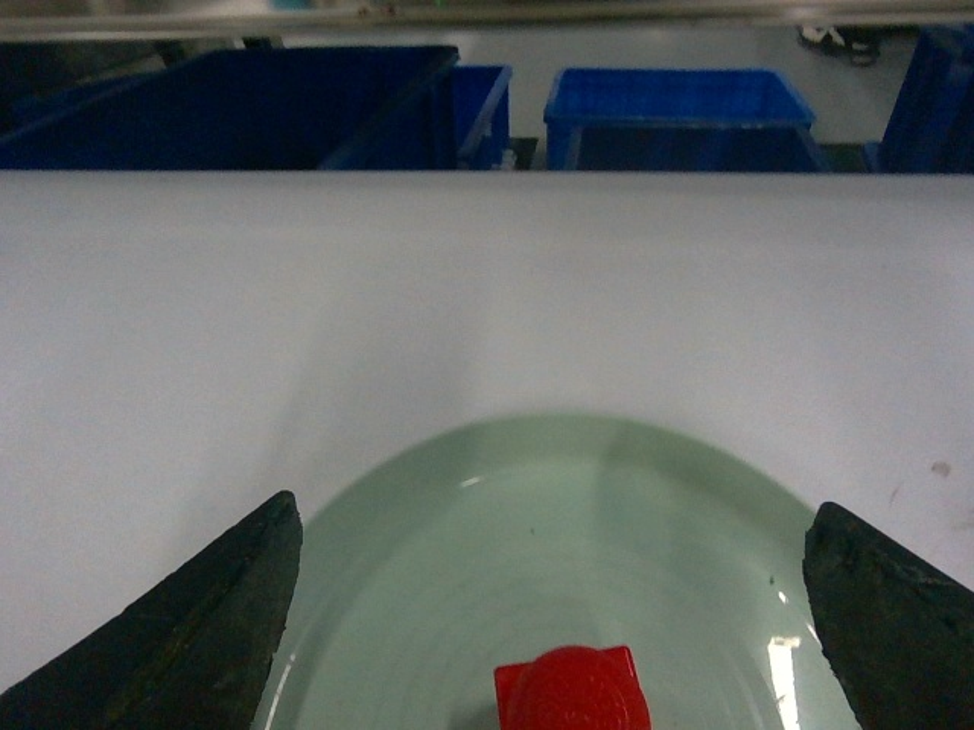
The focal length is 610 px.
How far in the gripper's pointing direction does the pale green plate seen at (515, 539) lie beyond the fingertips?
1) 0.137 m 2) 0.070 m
2) 0.070 m
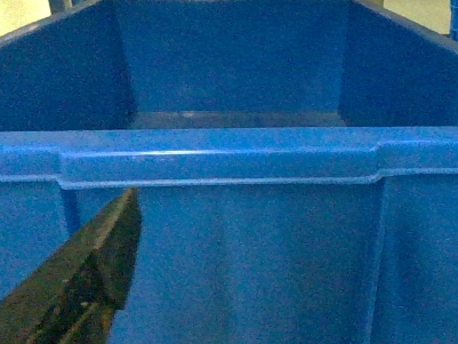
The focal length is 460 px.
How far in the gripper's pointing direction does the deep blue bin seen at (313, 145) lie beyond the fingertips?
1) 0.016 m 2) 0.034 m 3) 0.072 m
3) 0.072 m
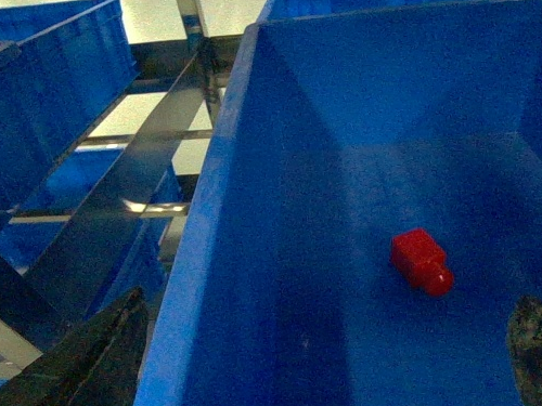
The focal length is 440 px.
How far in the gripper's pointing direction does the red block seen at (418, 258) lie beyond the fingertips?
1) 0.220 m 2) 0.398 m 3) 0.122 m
1) 0.220 m
